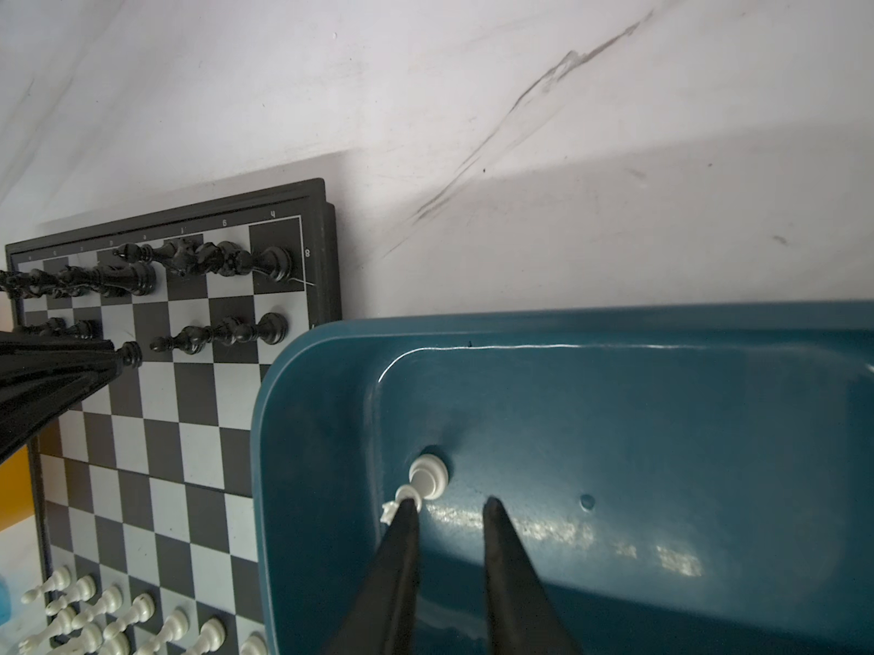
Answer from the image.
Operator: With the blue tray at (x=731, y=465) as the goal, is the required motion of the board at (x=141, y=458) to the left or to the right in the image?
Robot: right
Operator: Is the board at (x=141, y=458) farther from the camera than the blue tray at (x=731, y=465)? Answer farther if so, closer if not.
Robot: farther
